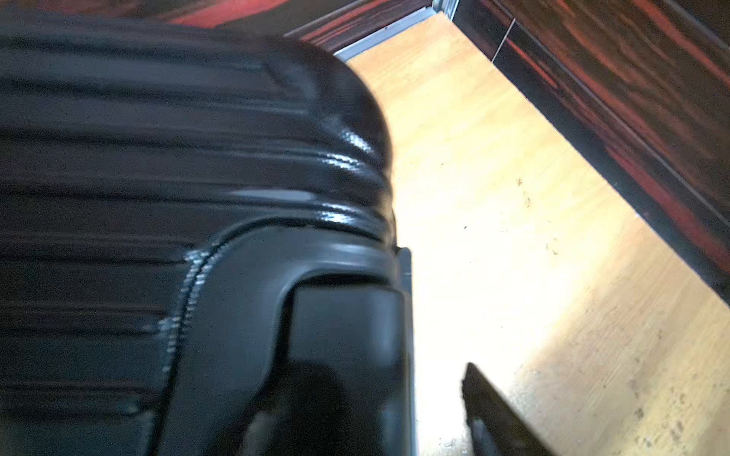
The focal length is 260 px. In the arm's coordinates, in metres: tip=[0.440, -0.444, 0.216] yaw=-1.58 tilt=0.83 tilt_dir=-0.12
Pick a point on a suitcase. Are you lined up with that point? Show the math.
Suitcase: at (198, 158)
Where the gripper would land if lowered straight down: (346, 344)
Gap right in the image ≈ -0.065 m
Gap up in the image ≈ 0.069 m
Image right, in the arm's axes = (cos(yaw), sin(yaw)) = (cos(-1.58), sin(-1.58)) = (-0.009, -1.000)
Image up, in the arm's axes = (-sin(yaw), cos(yaw)) = (1.000, -0.009)
Move = gap right × image right + gap up × image up = -0.065 × (-0.009, -1.000) + 0.069 × (1.000, -0.009) = (0.070, 0.064) m
Target = tip + move = (0.440, -0.444) + (0.070, 0.064) = (0.510, -0.380) m
Length of the move = √(0.070² + 0.064²) = 0.095 m
Lined up (within 0.02 m)? 0.095 ≥ 0.02, so no
